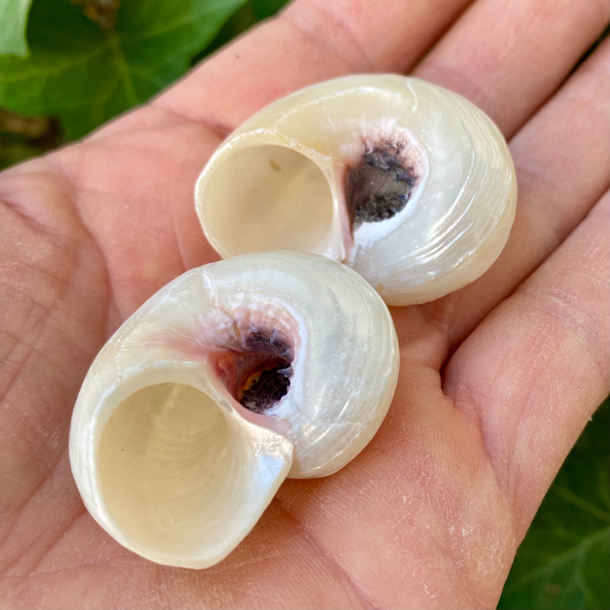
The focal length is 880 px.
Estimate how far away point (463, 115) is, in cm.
13.8
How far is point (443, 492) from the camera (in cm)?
12.3
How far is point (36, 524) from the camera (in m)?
0.12
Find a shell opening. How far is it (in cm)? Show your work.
Pixel: (171, 468)
Edges: (158, 384), (183, 555)
Size in pixels = sqrt((183 - 158)^2 + (555 - 384)^2) = 173 px
Actual size: about 2.4 cm
Depth = focal length * actual size / size in pixels = 880 * 2.4 / 173 = 12.2 cm
